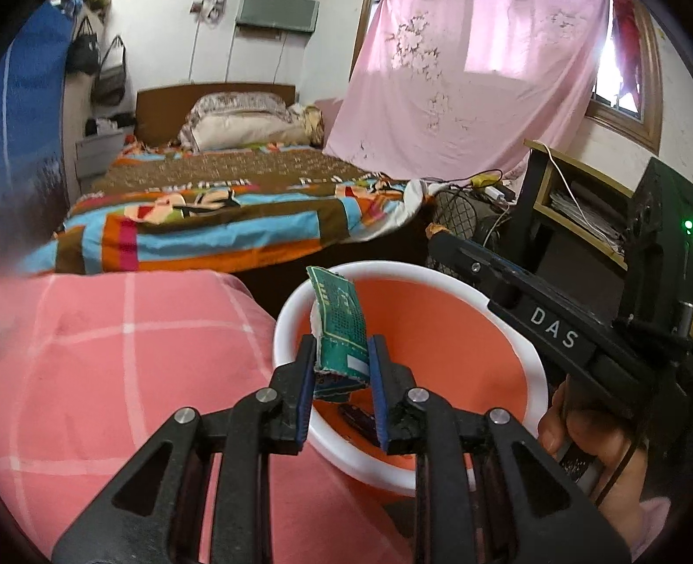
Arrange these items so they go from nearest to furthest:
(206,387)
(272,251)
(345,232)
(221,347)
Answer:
1. (206,387)
2. (221,347)
3. (272,251)
4. (345,232)

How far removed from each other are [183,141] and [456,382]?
6.786 ft

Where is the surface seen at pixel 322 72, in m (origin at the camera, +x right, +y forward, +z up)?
(-0.186, 1.702, 1.699)

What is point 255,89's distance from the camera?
1788 mm

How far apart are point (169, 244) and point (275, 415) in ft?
1.613

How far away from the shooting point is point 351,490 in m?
0.136

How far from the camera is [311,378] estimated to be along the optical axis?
0.092 meters

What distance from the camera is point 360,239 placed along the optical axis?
2.082 feet

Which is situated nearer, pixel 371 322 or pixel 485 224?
pixel 371 322

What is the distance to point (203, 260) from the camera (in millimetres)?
471

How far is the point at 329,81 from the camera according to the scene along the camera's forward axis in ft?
5.420

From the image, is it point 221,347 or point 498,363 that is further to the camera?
point 498,363

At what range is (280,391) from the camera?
8.0 cm

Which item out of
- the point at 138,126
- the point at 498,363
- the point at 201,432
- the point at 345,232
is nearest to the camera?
the point at 201,432

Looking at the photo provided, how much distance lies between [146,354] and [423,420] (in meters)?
0.173

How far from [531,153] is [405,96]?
91.4 cm

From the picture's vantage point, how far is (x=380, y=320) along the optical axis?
0.354 meters

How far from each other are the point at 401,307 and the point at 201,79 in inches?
97.11

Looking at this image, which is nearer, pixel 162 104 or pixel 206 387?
pixel 206 387

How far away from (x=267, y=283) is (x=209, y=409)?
442 mm

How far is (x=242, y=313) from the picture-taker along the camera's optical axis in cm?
24.2

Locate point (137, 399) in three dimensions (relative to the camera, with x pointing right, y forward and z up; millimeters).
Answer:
(-122, 112, -70)

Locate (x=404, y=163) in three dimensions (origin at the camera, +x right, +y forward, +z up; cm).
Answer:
(28.4, 120.8, 57.7)
